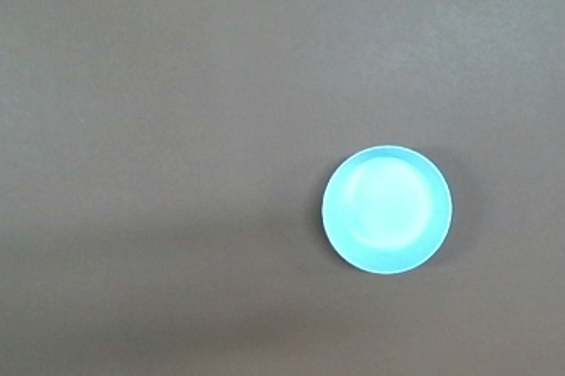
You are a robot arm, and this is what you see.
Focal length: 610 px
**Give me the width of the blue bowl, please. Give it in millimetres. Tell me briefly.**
Best guess: 121 mm.

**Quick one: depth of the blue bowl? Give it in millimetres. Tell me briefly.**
Roughly 594 mm.

